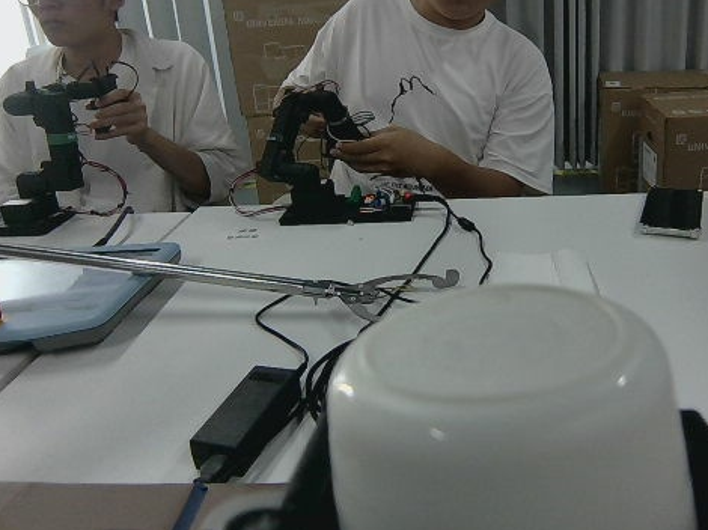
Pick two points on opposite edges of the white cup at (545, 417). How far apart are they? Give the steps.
Actual size: about 5.8 cm
Opposite edges: (329, 417), (678, 417)
Size in pixels = 678 - 329 = 349 px
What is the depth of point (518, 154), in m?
1.37
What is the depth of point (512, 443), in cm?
9.8
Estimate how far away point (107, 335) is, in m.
0.76
